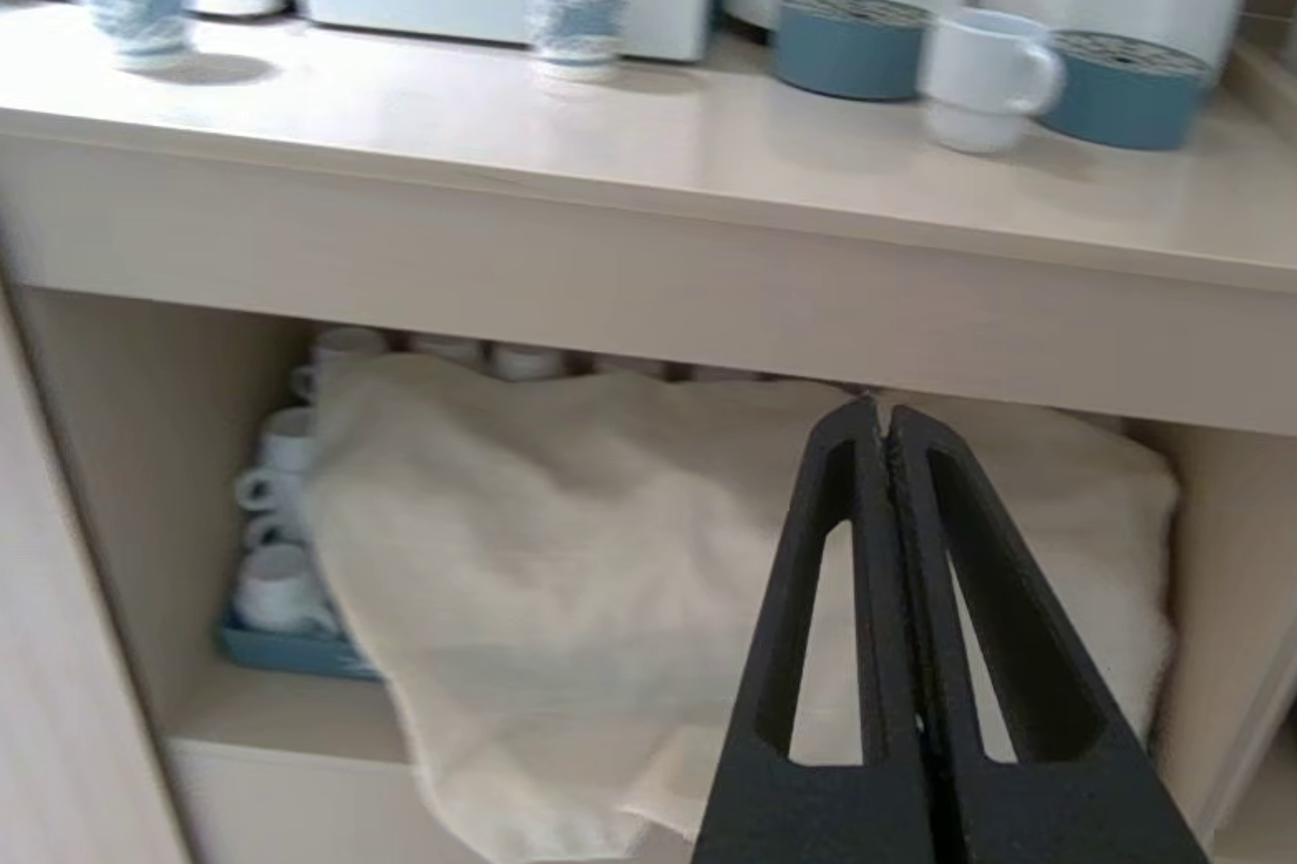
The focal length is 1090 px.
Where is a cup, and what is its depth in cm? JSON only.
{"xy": [992, 67], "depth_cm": 64.2}
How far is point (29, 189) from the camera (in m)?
0.589
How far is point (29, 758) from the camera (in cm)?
83.8
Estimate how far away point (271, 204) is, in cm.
58.6
